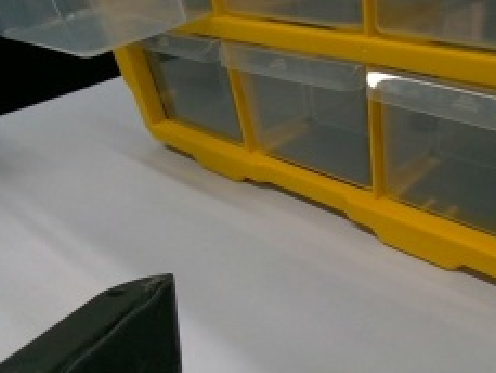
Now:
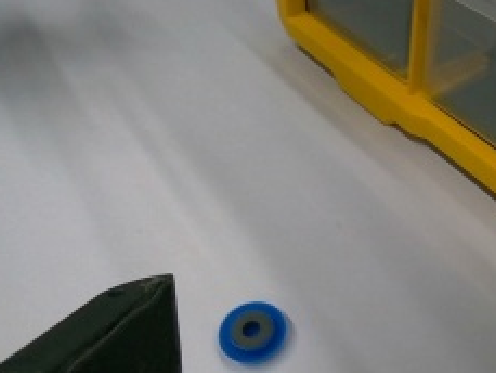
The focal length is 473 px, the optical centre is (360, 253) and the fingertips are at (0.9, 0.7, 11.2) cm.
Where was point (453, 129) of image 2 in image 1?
[284, 167]
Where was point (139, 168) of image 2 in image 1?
[29, 247]
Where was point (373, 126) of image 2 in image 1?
[231, 186]
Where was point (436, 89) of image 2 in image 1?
[268, 146]
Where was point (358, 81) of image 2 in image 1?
[212, 155]
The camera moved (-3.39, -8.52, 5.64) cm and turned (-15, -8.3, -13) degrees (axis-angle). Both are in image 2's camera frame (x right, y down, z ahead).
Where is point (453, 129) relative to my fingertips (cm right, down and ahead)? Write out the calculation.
In image 1: (284, 167)
Lens distortion: small
With the camera's turn undone = (284, 167) rotated by (15, 8.3, 13) degrees = (387, 23)
Disparity in y = 23 − 129 = -106 px
Pixels from centre = 23 − 253 = -230 px
Depth = (focal length × move down − pixels from centre × move ahead) ÷ disparity = (473 × (-8.52) − (-230) × 5.64) ÷ (-106) = (-4029.96 − (-1297.2)) ÷ (-106) = -2732.76 ÷ (-106) = 25.8 cm
Right of the camera = (x − centre x) × depth ÷ focal length = (453 − 360) × 25.8 ÷ 473 = 5.1 cm
Down from the camera = (y − centre y) × depth ÷ focal length = (129 − 253) × 25.8 ÷ 473 = -6.8 cm
Offset = (right, down, depth) − fingertips = (5.1, -6.8, 25.8) − (0.9, 0.7, 11.2) = (4.2, -7.5, 14.6) cm
Would the fingertips close on that exact spot? no
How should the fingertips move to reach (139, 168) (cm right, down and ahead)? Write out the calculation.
In image 1: (29, 247)
Lens distortion: small
With the camera's turn undone = (29, 247) rotated by (15, 8.3, 13) degrees = (130, 60)
Disparity in y = 60 − 168 = -108 px
Pixels from centre = 60 − 253 = -193 px
Depth = (focal length × move down − pixels from centre × move ahead) ÷ disparity = (473 × (-8.52) − (-193) × 5.64) ÷ (-108) = (-4029.96 − (-1088.52)) ÷ (-108) = -2941.44 ÷ (-108) = 27.2 cm
Right of the camera = (x − centre x) × depth ÷ focal length = (139 − 360) × 27.2 ÷ 473 = -12.7 cm
Down from the camera = (y − centre y) × depth ÷ focal length = (168 − 253) × 27.2 ÷ 473 = -4.9 cm
Offset = (right, down, depth) − fingertips = (-12.7, -4.9, 27.2) − (0.9, 0.7, 11.2) = (-13.6, -5.6, 16.0) cm
Would the fingertips close on that exact spot? no
